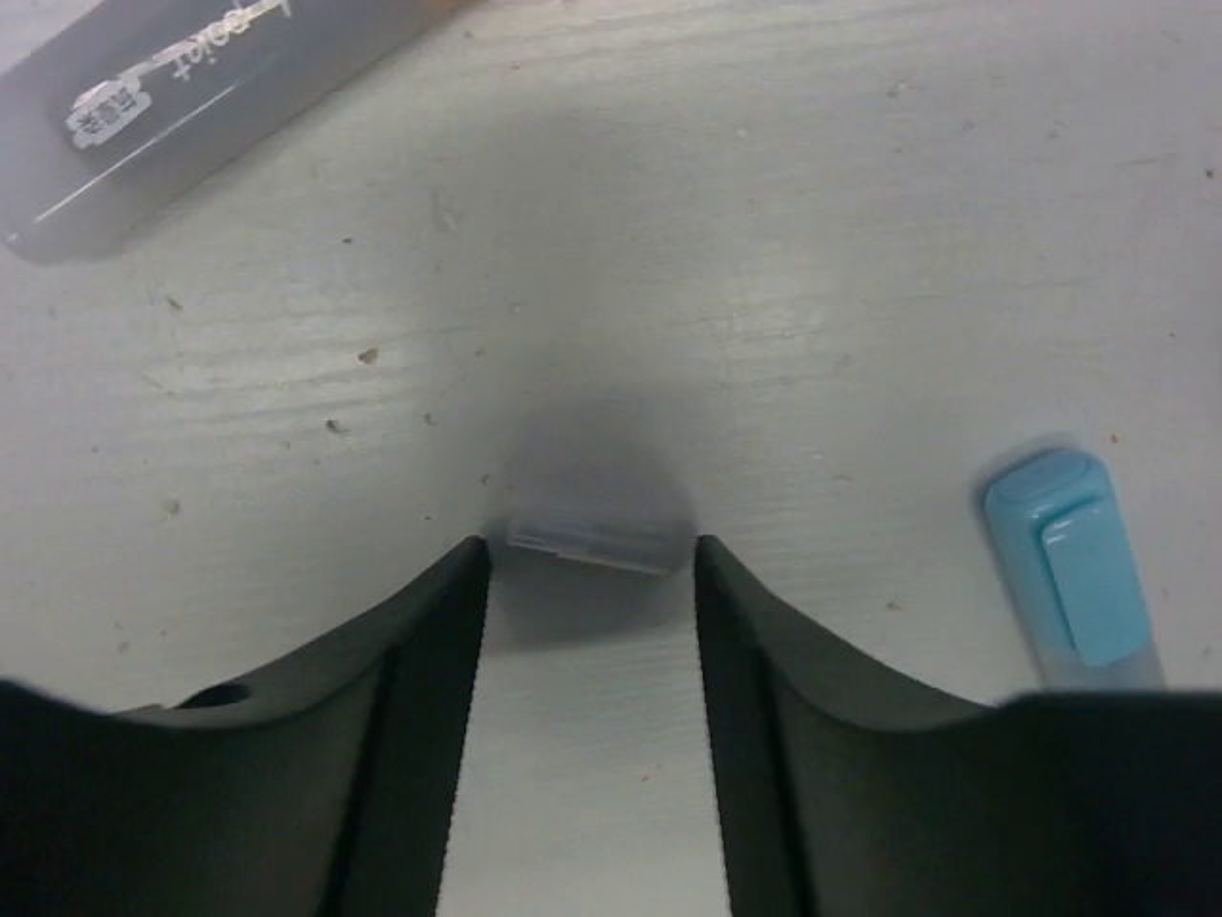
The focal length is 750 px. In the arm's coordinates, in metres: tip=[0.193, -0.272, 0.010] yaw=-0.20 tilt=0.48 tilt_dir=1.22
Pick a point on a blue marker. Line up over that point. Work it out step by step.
Blue marker: at (1054, 516)
Where the gripper would land: (580, 568)
Gap right in the image ≈ 0.093 m
Gap up in the image ≈ 0.015 m
Image right, in the arm's axes = (cos(yaw), sin(yaw)) = (cos(-0.20), sin(-0.20)) = (0.980, -0.199)
Image up, in the arm's axes = (-sin(yaw), cos(yaw)) = (0.199, 0.980)
Move = gap right × image right + gap up × image up = 0.093 × (0.980, -0.199) + 0.015 × (0.199, 0.980) = (0.094, -0.004) m
New position = tip + move = (0.193, -0.272) + (0.094, -0.004) = (0.287, -0.276) m
Distance to move = √(0.094² + (-0.004)²) = 0.094 m
Already lined up (within 0.02 m)? 0.094 ≥ 0.02, so no
